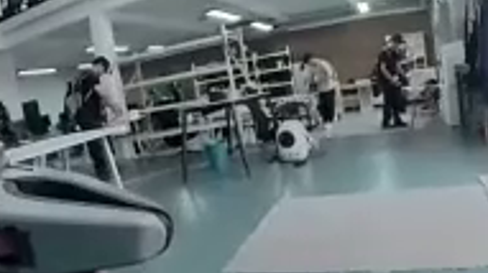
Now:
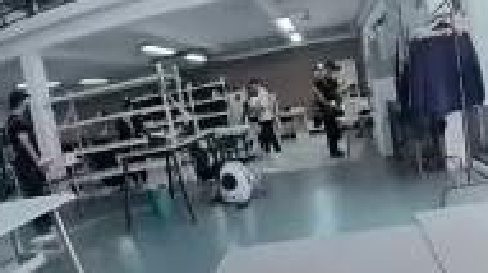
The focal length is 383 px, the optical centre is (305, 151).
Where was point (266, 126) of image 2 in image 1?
[329, 96]
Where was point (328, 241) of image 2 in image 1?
[385, 196]
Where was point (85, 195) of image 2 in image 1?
[147, 153]
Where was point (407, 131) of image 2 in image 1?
[475, 96]
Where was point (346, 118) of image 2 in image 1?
[411, 89]
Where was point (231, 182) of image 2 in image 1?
[288, 139]
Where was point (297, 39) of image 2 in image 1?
[365, 9]
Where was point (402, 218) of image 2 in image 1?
[465, 178]
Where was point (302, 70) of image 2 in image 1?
[369, 42]
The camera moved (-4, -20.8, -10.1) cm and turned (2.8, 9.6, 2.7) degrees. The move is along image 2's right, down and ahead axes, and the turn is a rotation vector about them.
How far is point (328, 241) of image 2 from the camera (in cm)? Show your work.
Same point in image 1: (385, 196)
Lens distortion: small
Without the rotation = (385, 196) rotated by (-2.8, -9.6, -2.7) degrees = (322, 212)
Shift in y = 212 - 241 = -29 px
Pixels from centre = 212 - 151 = 61 px
Depth = (focal length * move down - pixels from centre * move ahead) / shift = (383 * (-20.8) - 61 * (-10.1)) / (-29) = (-7966.4 - (-616.1)) / (-29) = -7350.3 / (-29) = 253.5 cm
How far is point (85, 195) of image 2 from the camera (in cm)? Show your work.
Same point in image 1: (147, 153)
Lens distortion: too large to triangulate
Depth by eye ≈ 510.8 cm
